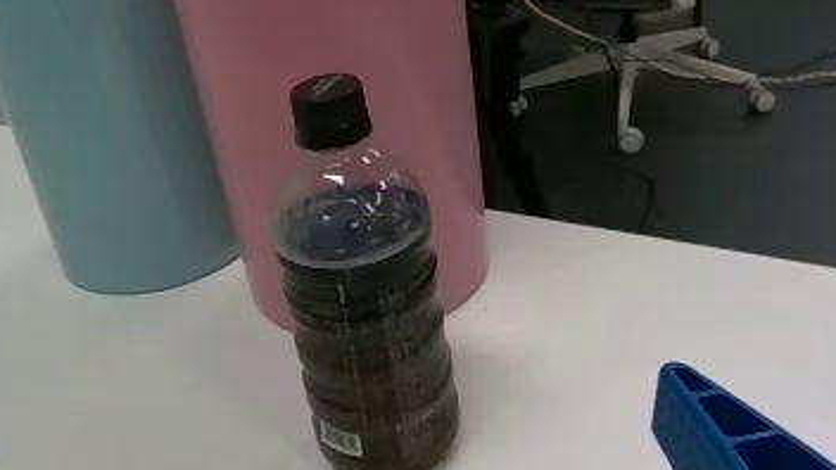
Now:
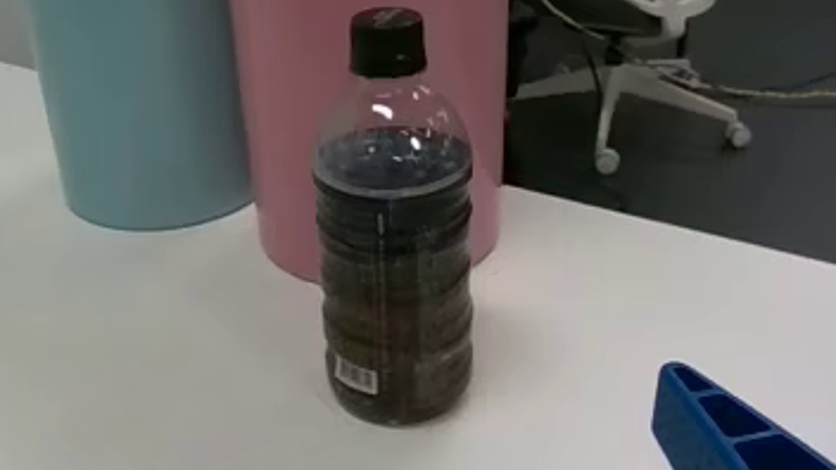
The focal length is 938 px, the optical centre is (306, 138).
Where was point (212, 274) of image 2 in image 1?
[204, 334]
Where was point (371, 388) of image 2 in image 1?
[356, 451]
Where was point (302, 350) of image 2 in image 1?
[293, 409]
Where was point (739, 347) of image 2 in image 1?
[733, 368]
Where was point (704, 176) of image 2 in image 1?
[730, 146]
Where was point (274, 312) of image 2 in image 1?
[265, 370]
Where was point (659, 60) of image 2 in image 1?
[675, 32]
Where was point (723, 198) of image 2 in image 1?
[751, 166]
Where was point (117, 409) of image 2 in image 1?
out of view
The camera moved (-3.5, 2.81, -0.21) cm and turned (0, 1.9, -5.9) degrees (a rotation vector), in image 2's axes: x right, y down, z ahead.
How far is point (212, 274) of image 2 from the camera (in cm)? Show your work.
Same point in image 1: (204, 334)
Lens distortion: small
With the camera's turn undone = (204, 334) rotated by (0, -1.9, 5.9) degrees = (153, 322)
Shift in x = 153 − 212 = -59 px
Pixels from centre = 153 − 306 = -153 px
Depth = (focal length × move right − pixels from centre × move ahead) / shift = (938 × (-3.5) − (-153) × (-0.21)) / (-59) = (-3283 − 32.13) / (-59) = -3315.13 / (-59) = 56.2 cm
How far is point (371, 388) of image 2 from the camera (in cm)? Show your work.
Same point in image 1: (356, 451)
Lens distortion: small
With the camera's turn undone = (356, 451) rotated by (0, -1.9, 5.9) degrees = (293, 453)
Shift in x = 293 − 371 = -78 px
Pixels from centre = 293 − 306 = -13 px
Depth = (focal length × move right − pixels from centre × move ahead) / shift = (938 × (-3.5) − (-13) × (-0.21)) / (-78) = (-3283 − 2.73) / (-78) = -3285.73 / (-78) = 42.1 cm
